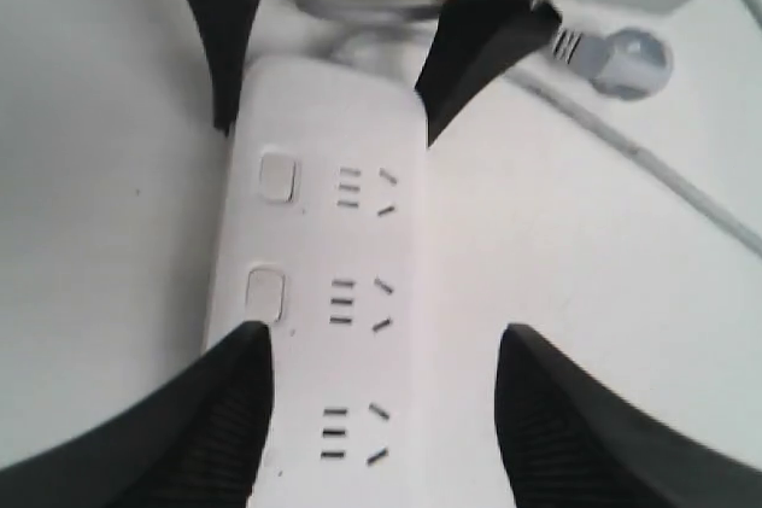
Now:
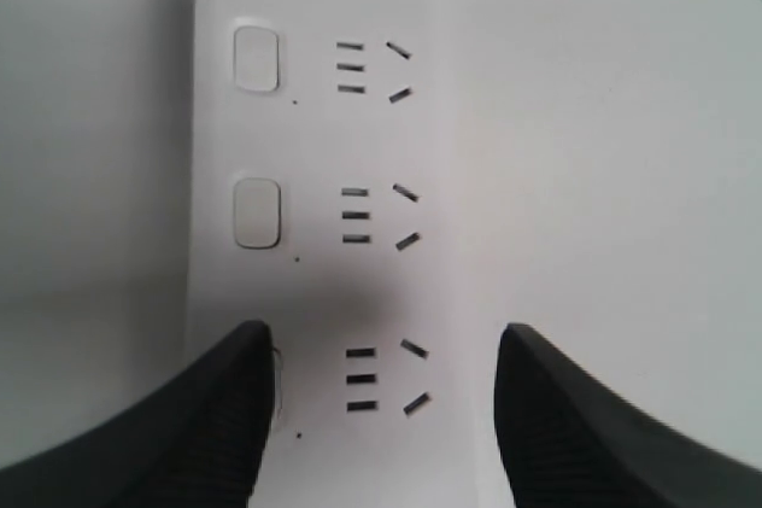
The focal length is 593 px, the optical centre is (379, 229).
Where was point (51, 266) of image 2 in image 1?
hidden
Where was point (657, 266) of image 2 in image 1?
hidden
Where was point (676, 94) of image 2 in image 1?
[630, 299]
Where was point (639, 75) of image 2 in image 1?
[597, 281]
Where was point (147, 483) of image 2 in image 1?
on the gripper
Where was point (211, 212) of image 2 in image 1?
hidden
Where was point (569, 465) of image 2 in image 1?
on the gripper
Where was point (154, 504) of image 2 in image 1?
on the gripper
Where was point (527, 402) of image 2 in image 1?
on the gripper
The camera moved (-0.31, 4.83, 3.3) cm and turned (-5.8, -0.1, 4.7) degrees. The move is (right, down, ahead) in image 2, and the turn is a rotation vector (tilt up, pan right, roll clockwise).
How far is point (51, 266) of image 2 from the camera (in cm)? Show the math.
Same point in image 1: hidden, so can't triangulate
Depth by eye ≈ 16.2 cm
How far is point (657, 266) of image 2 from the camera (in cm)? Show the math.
Same point in image 1: hidden, so can't triangulate
Depth by eye ≈ 22.1 cm
